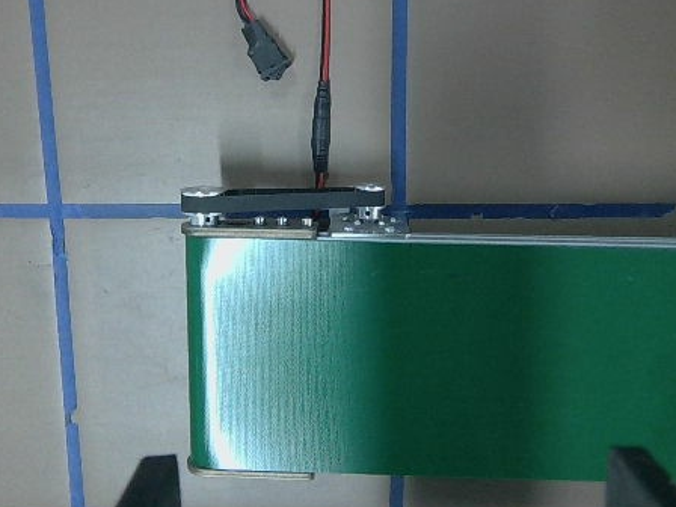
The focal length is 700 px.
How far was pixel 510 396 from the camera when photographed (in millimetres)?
427

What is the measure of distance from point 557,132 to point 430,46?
0.102 metres

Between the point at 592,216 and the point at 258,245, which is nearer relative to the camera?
the point at 258,245

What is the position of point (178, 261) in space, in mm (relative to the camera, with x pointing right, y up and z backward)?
(-111, -6, -490)

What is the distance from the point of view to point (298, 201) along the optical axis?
1.379 feet

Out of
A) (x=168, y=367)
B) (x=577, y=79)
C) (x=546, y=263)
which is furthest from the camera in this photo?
(x=168, y=367)

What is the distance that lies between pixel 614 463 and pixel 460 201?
1.116 ft

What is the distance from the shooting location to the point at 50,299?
499 millimetres

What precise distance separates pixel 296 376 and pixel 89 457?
0.667ft

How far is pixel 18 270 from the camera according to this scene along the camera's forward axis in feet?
1.624

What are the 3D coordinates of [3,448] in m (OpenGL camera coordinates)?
(-0.249, -0.146, -0.529)

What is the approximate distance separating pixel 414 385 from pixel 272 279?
0.107 m

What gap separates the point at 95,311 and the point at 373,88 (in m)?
0.251

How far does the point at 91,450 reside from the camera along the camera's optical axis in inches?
20.71

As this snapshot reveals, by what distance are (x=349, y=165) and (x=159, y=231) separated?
0.459 ft

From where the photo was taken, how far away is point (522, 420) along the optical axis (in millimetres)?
430

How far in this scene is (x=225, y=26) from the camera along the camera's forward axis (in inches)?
17.75

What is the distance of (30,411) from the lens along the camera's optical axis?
52.0cm

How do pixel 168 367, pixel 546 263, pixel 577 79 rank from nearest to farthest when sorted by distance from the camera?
pixel 546 263, pixel 577 79, pixel 168 367

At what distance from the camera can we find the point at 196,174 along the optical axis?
475mm

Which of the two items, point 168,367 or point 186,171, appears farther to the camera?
point 168,367

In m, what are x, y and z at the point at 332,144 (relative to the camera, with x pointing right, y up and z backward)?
(-0.004, 0.074, -0.466)
